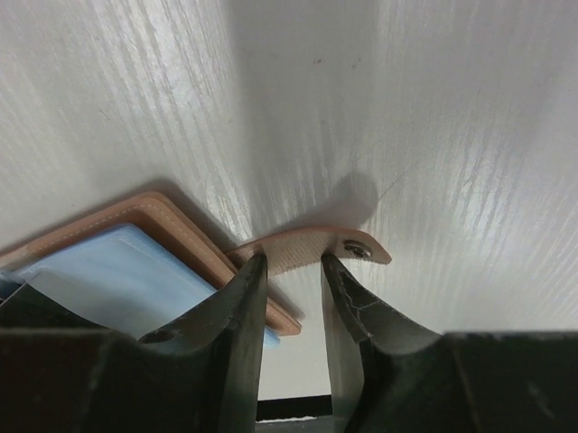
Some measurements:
Looking at the surface at (x=344, y=369) and the surface at (x=51, y=174), what sits nearer the lens is the surface at (x=344, y=369).
Looking at the surface at (x=346, y=94) and the surface at (x=489, y=256), what sits nearer the lens is the surface at (x=346, y=94).
Looking at the surface at (x=464, y=43) and the surface at (x=75, y=284), what sits nearer the lens is the surface at (x=464, y=43).
Measured in 3D, the distance from the surface at (x=133, y=28) to the surface at (x=51, y=174) is 55 mm.
The depth of the surface at (x=133, y=28) is 87 mm.
Measured point to point, the surface at (x=489, y=256) and the surface at (x=344, y=369) are 106 mm apart.
